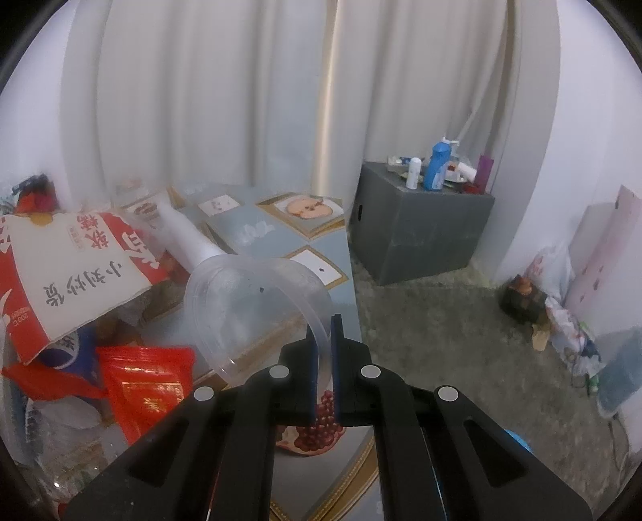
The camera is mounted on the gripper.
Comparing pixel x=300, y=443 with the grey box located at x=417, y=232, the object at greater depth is the grey box located at x=417, y=232.
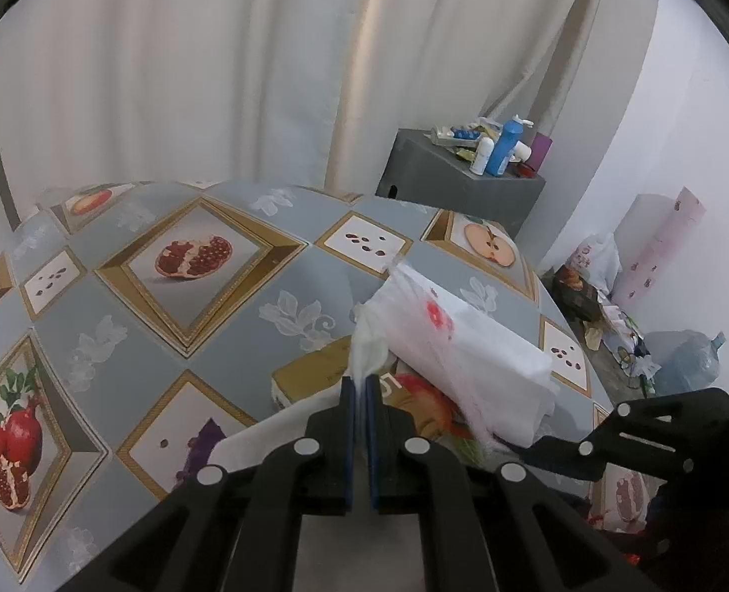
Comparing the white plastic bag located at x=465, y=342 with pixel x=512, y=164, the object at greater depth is pixel x=512, y=164.
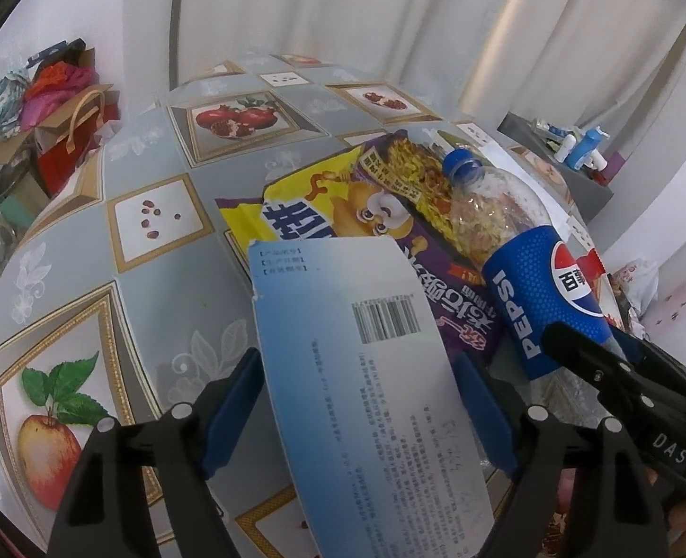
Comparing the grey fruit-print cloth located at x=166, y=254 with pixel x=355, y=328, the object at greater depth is the grey fruit-print cloth located at x=166, y=254.
